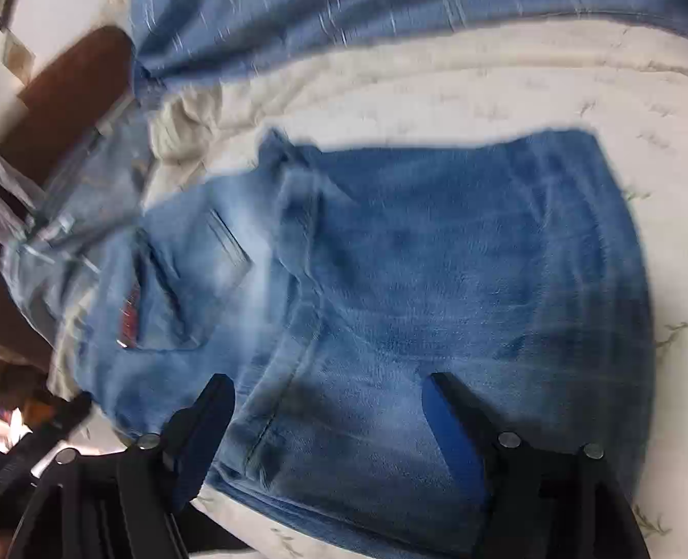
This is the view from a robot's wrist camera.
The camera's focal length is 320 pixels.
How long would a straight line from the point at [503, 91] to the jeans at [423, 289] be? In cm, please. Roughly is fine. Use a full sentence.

Measured in 3D, the distance from the point at [503, 91] to the jeans at [423, 289] is 17 cm.

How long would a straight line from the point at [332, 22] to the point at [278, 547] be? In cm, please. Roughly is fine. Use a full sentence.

Measured in 3D, the distance from the point at [332, 22] to the point at [278, 547] is 50 cm.

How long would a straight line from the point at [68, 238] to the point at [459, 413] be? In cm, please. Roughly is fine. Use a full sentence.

Measured in 3D, the distance from the point at [68, 238] to the point at [459, 413] is 51 cm.

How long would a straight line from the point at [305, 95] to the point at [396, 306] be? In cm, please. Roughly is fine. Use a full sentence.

Measured in 3D, the distance from the point at [305, 95] to the point at [396, 306] is 33 cm.

